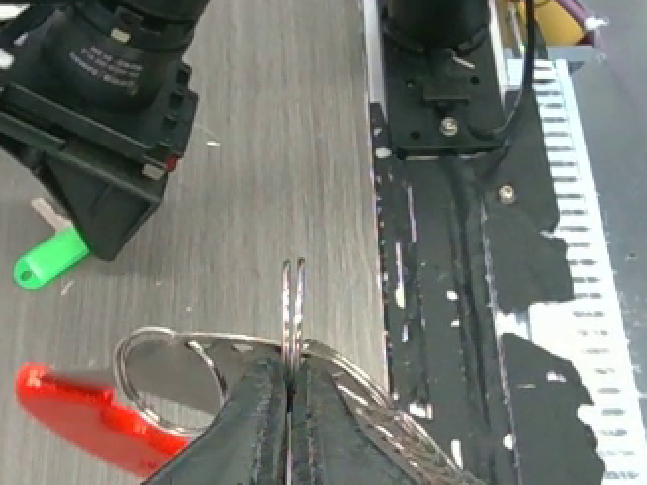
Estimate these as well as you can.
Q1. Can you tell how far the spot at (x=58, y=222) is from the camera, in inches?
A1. approx. 19.6 inches

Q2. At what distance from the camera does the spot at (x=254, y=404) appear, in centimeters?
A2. approx. 11.9 centimeters

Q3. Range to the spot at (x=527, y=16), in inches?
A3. approx. 22.3 inches

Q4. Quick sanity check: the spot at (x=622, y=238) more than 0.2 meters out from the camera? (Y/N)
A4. Y

